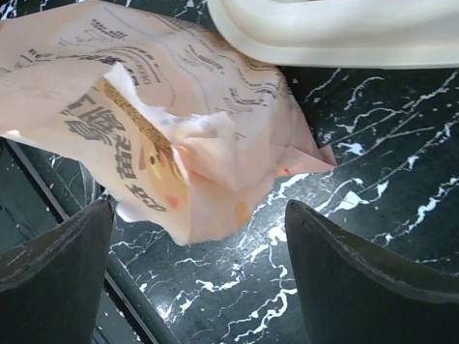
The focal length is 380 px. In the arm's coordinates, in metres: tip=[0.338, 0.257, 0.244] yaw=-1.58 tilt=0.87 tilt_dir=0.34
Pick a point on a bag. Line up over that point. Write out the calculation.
Bag: pixel (188, 128)
Spot straight below the gripper: (250, 187)
Gap right in the image ≈ -0.017 m
Gap up in the image ≈ 0.033 m
Image right, in the arm's axes = (cos(yaw), sin(yaw)) = (cos(-1.58), sin(-1.58)) = (-0.009, -1.000)
Image up, in the arm's axes = (-sin(yaw), cos(yaw)) = (1.000, -0.009)
Move = gap right × image right + gap up × image up = -0.017 × (-0.009, -1.000) + 0.033 × (1.000, -0.009) = (0.033, 0.017) m
Goal = tip + move = (0.338, 0.257) + (0.033, 0.017) = (0.371, 0.274) m
Length of the move = √(0.033² + 0.017²) = 0.037 m
Lined up to begin with (within 0.02 m)? 0.037 ≥ 0.02, so no
